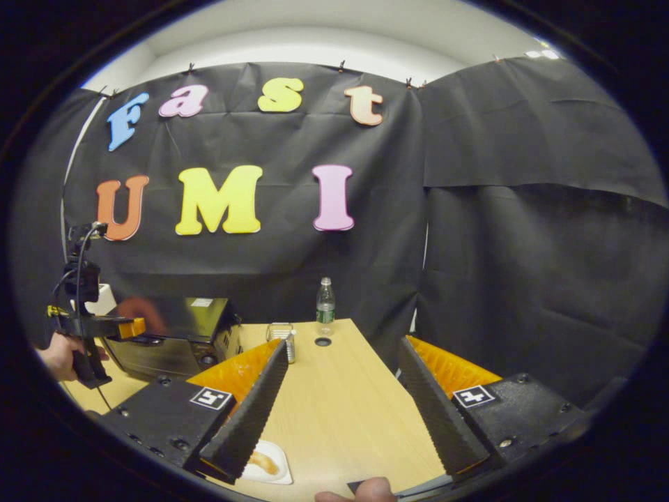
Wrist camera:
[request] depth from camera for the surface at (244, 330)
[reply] Estimated at 700mm.
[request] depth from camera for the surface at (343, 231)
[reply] Estimated at 933mm.
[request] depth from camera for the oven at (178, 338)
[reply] Estimated at 327mm.
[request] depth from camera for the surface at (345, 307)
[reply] Estimated at 976mm.
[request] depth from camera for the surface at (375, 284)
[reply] Estimated at 1001mm.
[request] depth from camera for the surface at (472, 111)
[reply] Estimated at 639mm.
